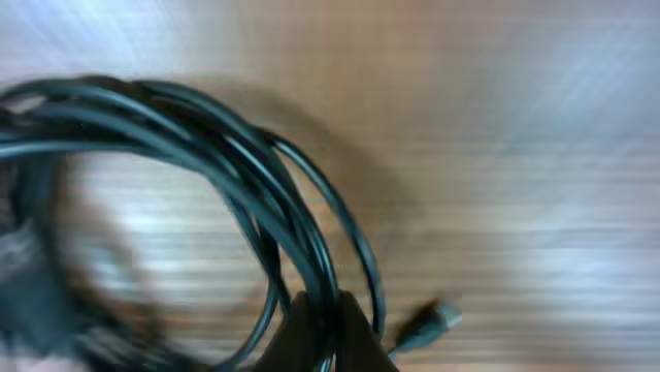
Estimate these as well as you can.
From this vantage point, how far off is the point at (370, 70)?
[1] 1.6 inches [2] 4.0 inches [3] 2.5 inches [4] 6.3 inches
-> [2]
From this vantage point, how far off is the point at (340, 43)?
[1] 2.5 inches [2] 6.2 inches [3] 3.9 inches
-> [3]
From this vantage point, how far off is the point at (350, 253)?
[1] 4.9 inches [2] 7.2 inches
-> [1]
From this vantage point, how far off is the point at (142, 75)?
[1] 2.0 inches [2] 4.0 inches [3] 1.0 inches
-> [2]
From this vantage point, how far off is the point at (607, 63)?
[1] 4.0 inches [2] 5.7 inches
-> [1]
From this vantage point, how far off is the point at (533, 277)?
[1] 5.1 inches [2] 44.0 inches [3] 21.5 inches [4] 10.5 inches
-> [1]
